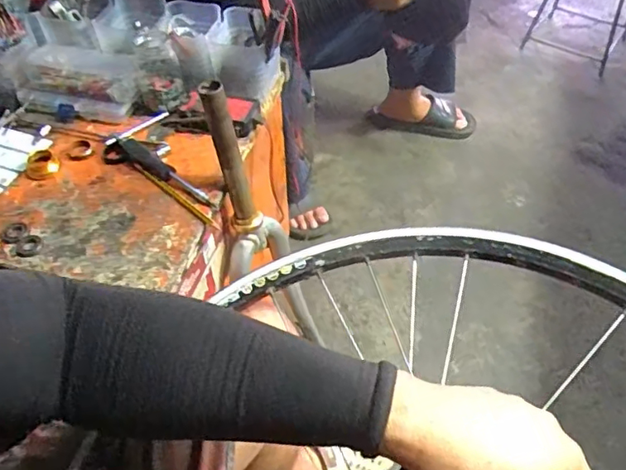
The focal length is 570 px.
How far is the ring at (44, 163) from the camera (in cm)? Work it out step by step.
Edge pixels: (25, 166), (60, 166)
Real size ≈ 4.6 cm
Apparent size = 60 − 25 = 35 px
Depth = focal length × real size ÷ apparent size = 570 × 4.6 ÷ 35 = 74.9 cm
